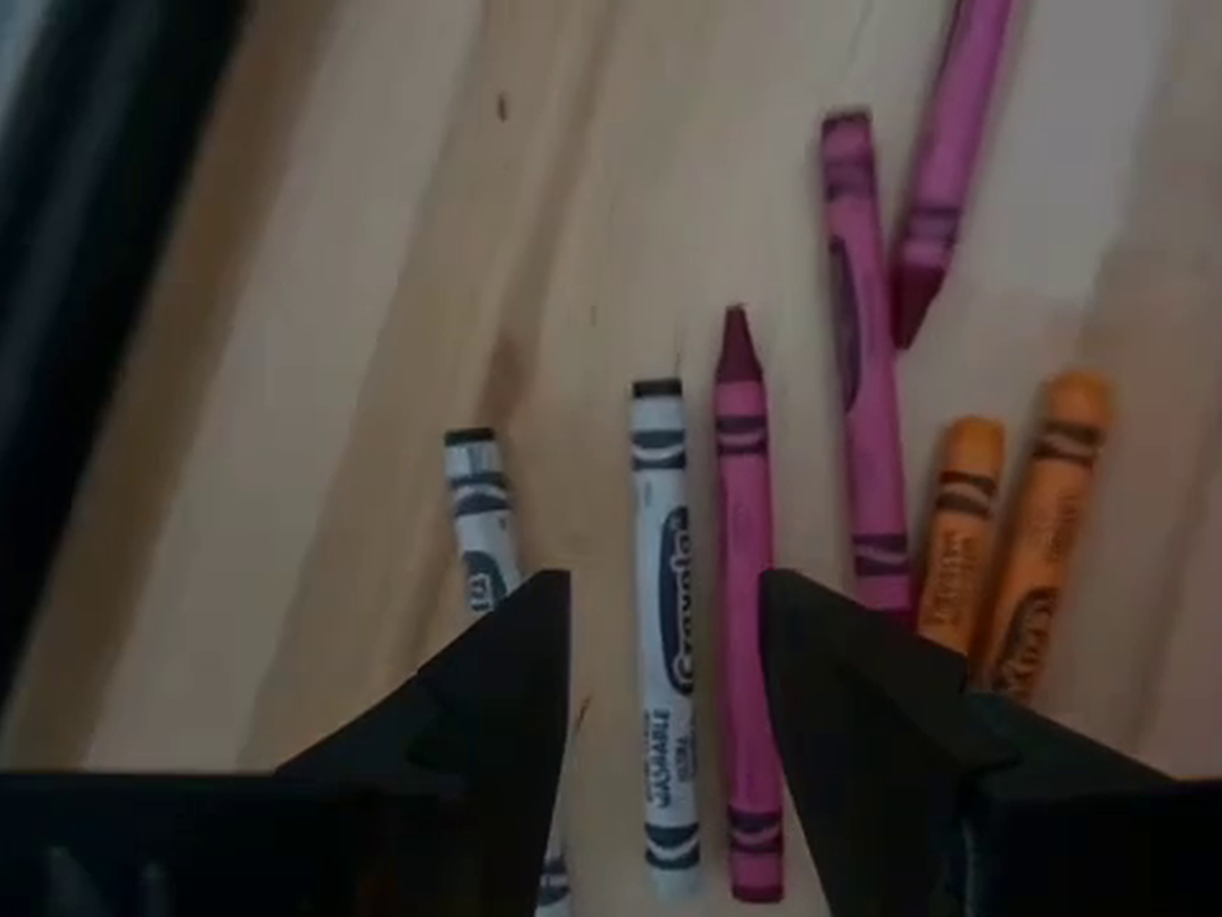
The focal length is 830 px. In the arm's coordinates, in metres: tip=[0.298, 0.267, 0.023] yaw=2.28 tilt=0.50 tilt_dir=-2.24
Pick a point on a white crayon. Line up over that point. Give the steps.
White crayon: pixel (663, 668)
Spot straight below the gripper: (684, 606)
Error right in the picture ≈ -0.004 m
Error up in the picture ≈ -0.010 m
Picture right, in the arm's axes = (cos(yaw), sin(yaw)) = (cos(2.28), sin(2.28)) = (-0.651, 0.759)
Picture up, in the arm's axes = (-sin(yaw), cos(yaw)) = (-0.759, -0.651)
Move = error right · picture right + error up · picture up = -0.004 · (-0.651, 0.759) + (-0.010) · (-0.759, -0.651) = (0.010, 0.003) m
Goal = tip + move = (0.298, 0.267) + (0.010, 0.003) = (0.308, 0.270) m
Distance to move = √(0.010² + 0.003²) = 0.010 m
Lined up to begin with (within 0.02 m)? 0.010 < 0.02, so yes
